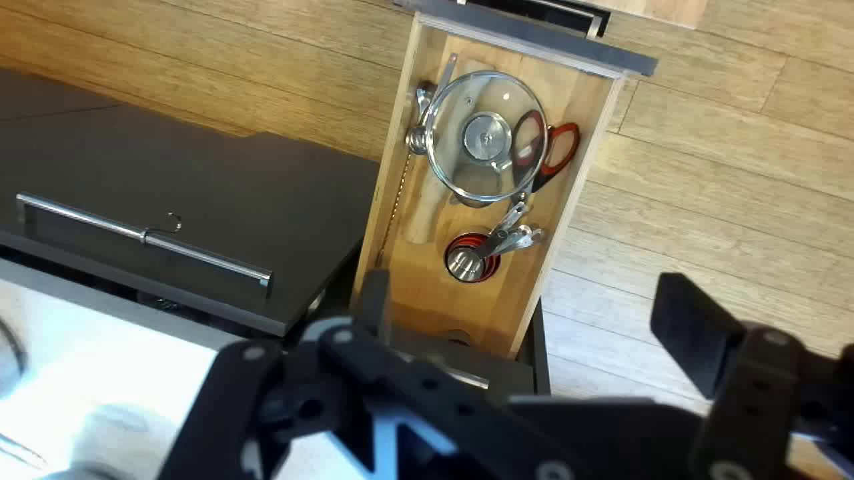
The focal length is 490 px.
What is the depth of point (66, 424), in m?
0.624
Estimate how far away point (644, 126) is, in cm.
130.6
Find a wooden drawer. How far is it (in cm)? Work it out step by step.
Position in the image: (574, 71)
Edge pixels: (384, 149), (574, 206)
Apparent span = √((574 - 384)² + (206 - 149)²) = 198 px
Actual span ≈ 27.2 cm
Depth = focal length · actual span / apparent span = 490 · 27.2 / 198 = 67.3 cm
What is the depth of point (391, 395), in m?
0.089
